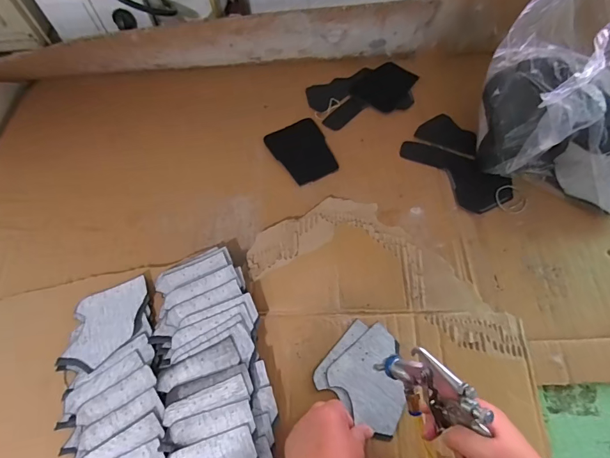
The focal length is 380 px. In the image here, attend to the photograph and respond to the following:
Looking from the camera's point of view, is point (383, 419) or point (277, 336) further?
point (277, 336)

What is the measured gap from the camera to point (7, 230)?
621 mm

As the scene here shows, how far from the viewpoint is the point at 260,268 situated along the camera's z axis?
0.563 meters

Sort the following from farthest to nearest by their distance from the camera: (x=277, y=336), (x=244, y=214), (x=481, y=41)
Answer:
(x=481, y=41), (x=244, y=214), (x=277, y=336)

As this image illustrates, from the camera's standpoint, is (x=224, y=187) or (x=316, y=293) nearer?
(x=316, y=293)

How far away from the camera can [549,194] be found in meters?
0.596

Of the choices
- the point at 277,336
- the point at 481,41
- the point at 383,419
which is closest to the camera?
the point at 383,419

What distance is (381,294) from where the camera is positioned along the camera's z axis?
0.546m

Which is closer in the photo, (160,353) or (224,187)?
(160,353)

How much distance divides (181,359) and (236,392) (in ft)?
0.274

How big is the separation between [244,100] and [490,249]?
0.505 metres

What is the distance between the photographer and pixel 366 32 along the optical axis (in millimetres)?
665

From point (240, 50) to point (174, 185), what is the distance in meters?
0.276

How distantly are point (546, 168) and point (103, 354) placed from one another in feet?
2.312

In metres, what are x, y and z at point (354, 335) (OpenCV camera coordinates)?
(0.068, 0.146, 0.517)

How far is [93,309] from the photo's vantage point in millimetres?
543

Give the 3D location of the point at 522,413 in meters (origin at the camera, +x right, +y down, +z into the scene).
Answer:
(0.275, 0.234, 0.478)

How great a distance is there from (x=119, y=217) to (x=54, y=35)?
360mm

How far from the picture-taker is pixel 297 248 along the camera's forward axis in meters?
0.570

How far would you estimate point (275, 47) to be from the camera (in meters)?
0.686

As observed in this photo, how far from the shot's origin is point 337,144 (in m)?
0.660

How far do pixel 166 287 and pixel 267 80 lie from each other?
44.1 cm

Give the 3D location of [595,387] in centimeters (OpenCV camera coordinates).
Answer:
(38.3, 20.8, 49.7)
